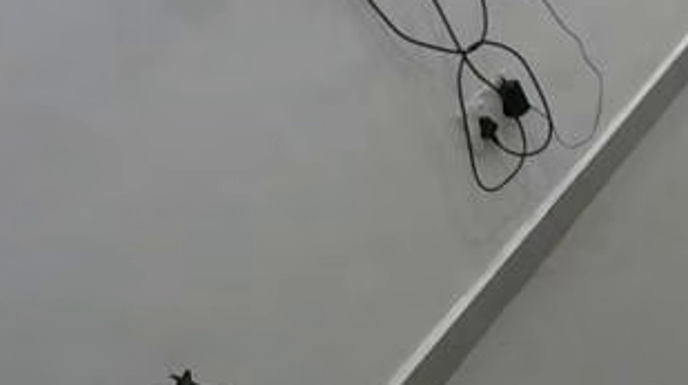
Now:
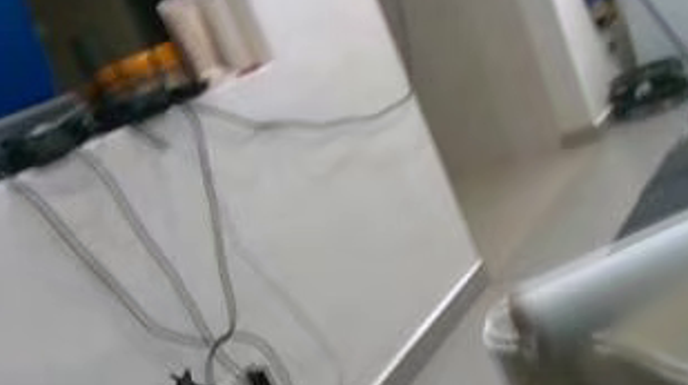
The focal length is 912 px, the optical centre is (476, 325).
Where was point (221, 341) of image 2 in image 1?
[470, 50]
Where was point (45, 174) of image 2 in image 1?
out of view
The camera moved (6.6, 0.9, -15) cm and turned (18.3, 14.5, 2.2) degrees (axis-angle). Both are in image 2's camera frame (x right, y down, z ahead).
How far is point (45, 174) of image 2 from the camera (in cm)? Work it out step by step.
Match in image 1: out of view, so can't triangulate
Depth ≈ 139.9 cm
